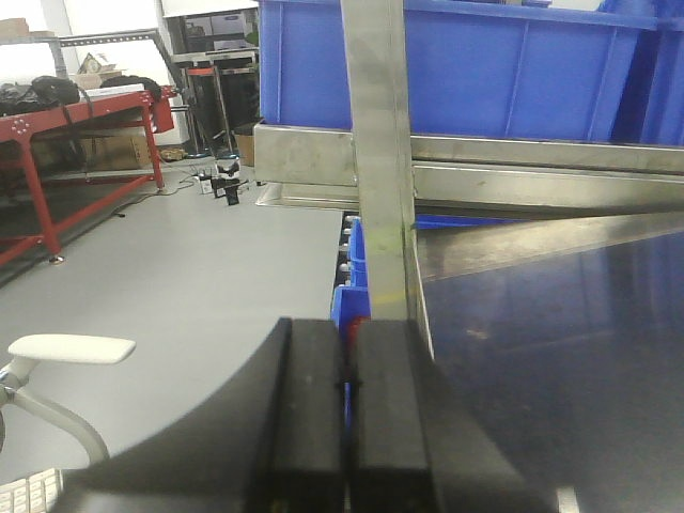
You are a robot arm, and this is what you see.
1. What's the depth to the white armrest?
0.96 m.
